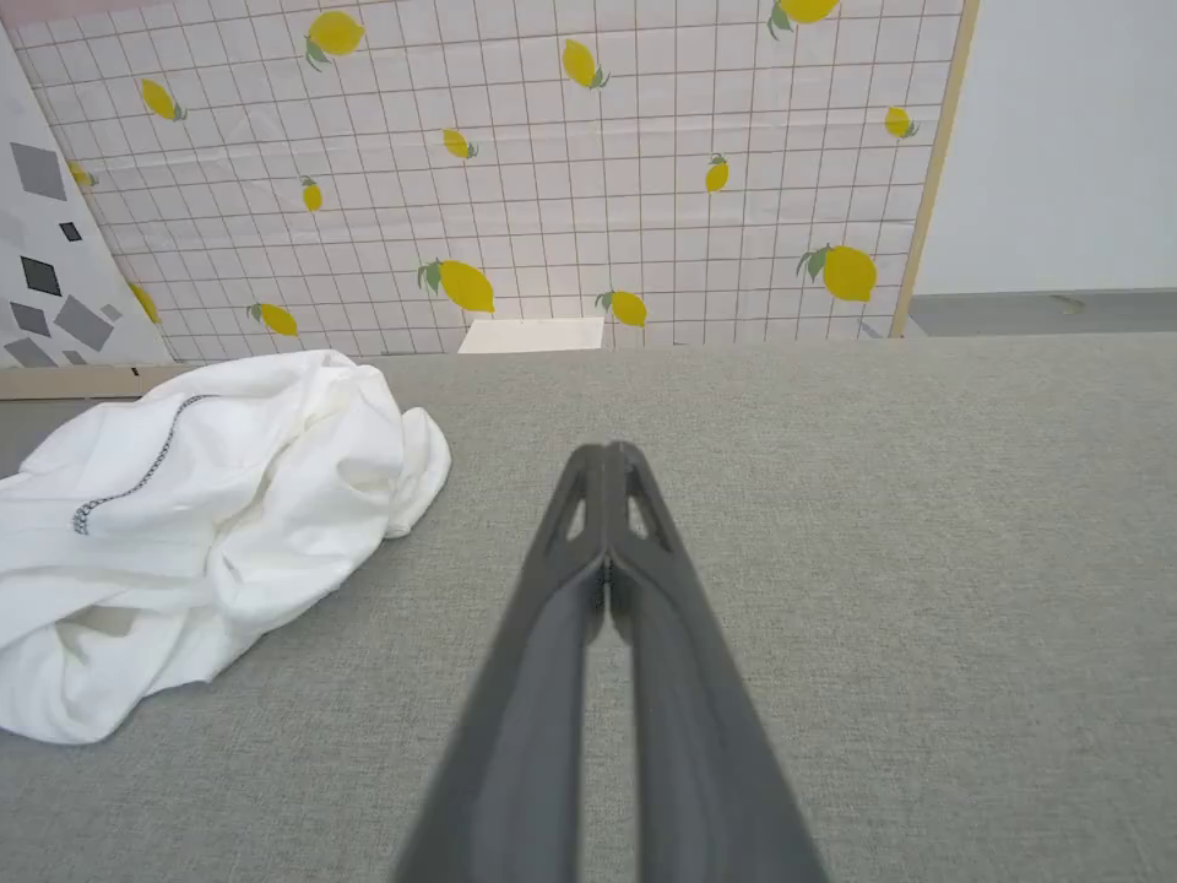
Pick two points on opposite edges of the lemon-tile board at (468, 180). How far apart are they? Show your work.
Real size ≈ 123.3 cm
Edges: (80, 180), (923, 180)
Size in the image = 923 - 80 = 843 px
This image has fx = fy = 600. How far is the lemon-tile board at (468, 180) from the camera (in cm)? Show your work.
Distance = focal length * real size / size in the image = 600 * 123.3 / 843 = 87.8 cm
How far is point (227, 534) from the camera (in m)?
0.235
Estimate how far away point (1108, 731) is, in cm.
19.8
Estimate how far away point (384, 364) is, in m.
0.467
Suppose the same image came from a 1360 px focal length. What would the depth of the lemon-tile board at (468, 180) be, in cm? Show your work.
Distance = focal length * real size / size in the image = 1360 * 123.3 / 843 = 198.9 cm
